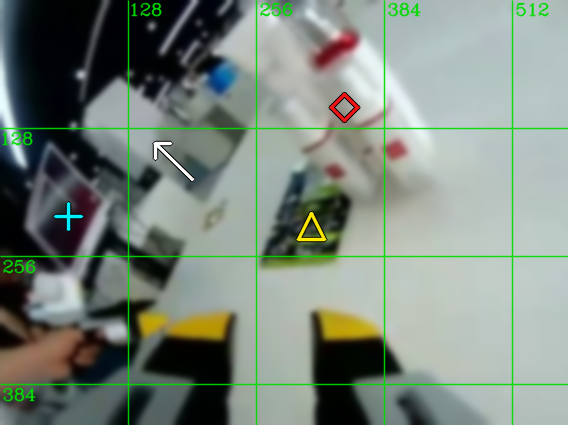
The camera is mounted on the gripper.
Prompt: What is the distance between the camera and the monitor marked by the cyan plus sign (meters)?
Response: 0.558 m

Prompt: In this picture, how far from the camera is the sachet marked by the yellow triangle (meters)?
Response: 0.281 m

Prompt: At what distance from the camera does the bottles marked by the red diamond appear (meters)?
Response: 0.167 m

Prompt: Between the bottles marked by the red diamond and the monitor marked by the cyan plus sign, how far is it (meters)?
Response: 0.743 m

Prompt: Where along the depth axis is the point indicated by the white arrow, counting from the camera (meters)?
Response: 4.010 m

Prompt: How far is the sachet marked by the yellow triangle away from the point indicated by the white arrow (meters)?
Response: 4.459 m

